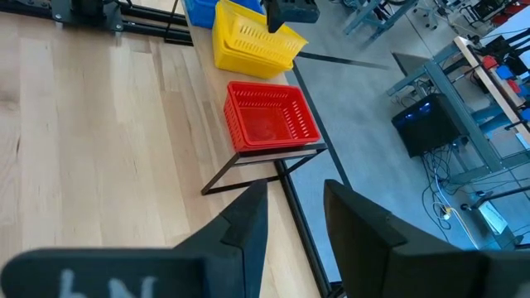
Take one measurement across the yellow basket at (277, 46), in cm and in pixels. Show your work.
Physical span ≈ 15.5 cm
Opposite edges: (223, 21), (297, 53)
Span in the image = sqrt((297 - 223)^2 + (53 - 21)^2) = 81 px
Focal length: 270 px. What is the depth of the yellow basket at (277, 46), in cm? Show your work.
Depth = focal length * physical span / span in the image = 270 * 15.5 / 81 = 51.7 cm
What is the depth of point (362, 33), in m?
3.436
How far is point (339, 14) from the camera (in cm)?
335.7
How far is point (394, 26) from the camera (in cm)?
403.7
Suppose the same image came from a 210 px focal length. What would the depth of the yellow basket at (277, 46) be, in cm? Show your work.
Depth = focal length * physical span / span in the image = 210 * 15.5 / 81 = 40.2 cm
